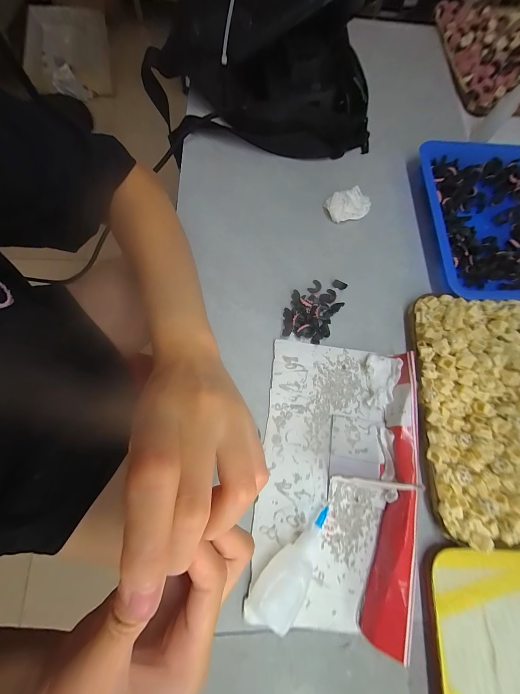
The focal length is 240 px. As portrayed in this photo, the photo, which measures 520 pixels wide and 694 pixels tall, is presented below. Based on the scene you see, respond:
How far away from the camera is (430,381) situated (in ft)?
0.796

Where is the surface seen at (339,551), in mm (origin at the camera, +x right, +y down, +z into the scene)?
(70, 180, 214)

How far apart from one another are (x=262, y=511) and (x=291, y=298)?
0.691ft

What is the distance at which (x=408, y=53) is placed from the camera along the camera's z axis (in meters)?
0.441

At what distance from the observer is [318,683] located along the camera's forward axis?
0.627ft

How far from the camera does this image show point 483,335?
9.93 inches

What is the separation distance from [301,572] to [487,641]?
17.5 centimetres

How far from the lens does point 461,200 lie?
0.302m

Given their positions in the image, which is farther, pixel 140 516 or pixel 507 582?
pixel 507 582

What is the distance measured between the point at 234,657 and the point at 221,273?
0.342 m

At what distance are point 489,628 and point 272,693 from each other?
18.9cm

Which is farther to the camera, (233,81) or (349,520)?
(233,81)

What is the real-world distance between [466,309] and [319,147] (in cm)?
26.3

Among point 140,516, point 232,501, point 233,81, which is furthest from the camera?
point 233,81

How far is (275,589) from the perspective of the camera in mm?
187

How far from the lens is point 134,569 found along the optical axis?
0.232 feet

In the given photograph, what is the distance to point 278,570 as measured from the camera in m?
0.194

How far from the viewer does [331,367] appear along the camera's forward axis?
0.833ft

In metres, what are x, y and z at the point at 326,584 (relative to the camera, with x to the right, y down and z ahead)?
(0.057, 0.202, 0.207)

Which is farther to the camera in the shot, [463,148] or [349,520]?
[463,148]

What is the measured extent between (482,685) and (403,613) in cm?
10.2

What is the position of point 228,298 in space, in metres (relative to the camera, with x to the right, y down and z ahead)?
(-0.035, -0.053, 0.269)

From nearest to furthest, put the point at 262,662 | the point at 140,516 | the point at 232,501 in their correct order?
the point at 140,516 < the point at 232,501 < the point at 262,662
